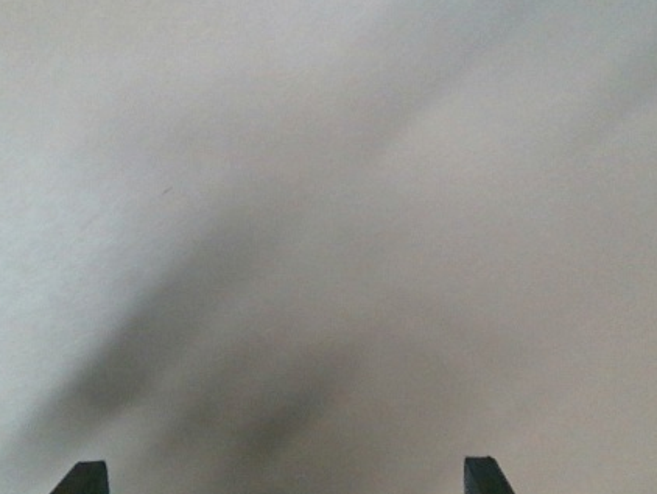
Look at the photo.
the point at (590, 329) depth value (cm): 33.2
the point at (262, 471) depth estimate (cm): 35.9
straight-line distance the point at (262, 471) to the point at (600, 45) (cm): 29.3
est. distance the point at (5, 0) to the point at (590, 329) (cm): 33.4
